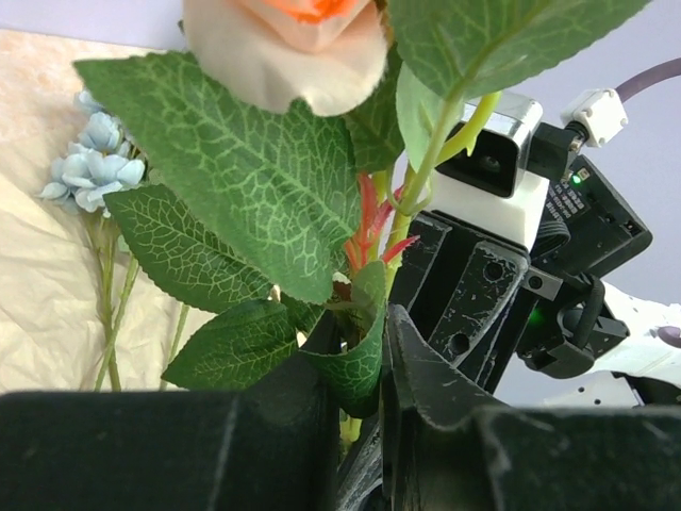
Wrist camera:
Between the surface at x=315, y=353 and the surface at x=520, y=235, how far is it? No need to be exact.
14 centimetres
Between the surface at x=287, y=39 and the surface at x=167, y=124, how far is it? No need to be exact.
2 centimetres
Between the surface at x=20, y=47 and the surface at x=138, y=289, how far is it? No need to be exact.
37 centimetres
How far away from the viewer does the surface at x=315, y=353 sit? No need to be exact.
10 centimetres
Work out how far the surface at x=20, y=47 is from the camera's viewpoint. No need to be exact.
61 centimetres
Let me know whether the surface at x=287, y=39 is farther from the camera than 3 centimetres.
yes
